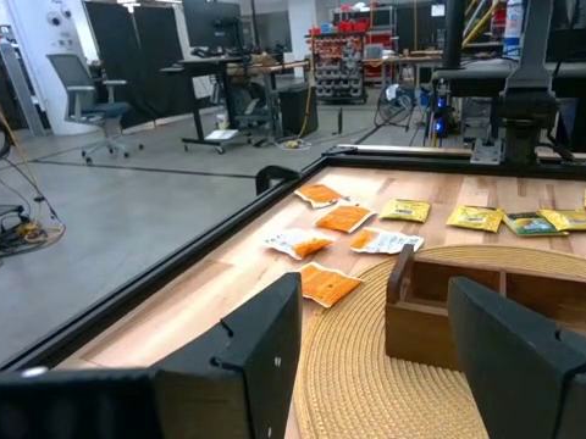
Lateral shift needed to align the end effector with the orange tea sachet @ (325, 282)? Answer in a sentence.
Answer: The off-center distance of the orange tea sachet @ (325, 282) from the gripper centerline is 3.0 centimetres left.
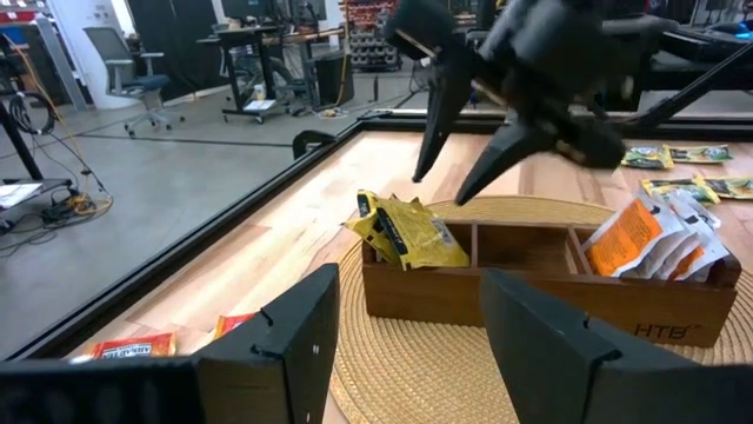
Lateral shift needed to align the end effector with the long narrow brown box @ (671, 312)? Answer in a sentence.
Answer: The off-center distance of the long narrow brown box @ (671, 312) from the gripper centerline is 17.6 centimetres right.
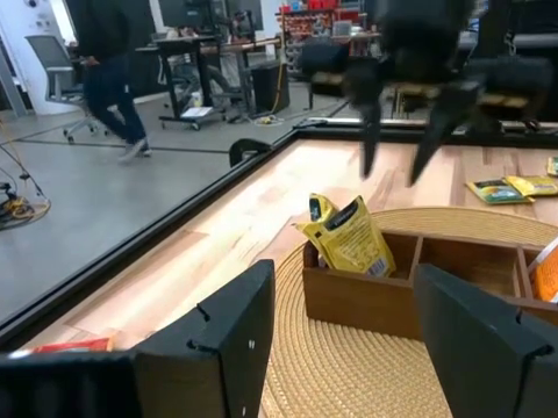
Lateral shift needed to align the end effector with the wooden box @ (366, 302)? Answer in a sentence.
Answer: The off-center distance of the wooden box @ (366, 302) from the gripper centerline is 2.9 centimetres right.
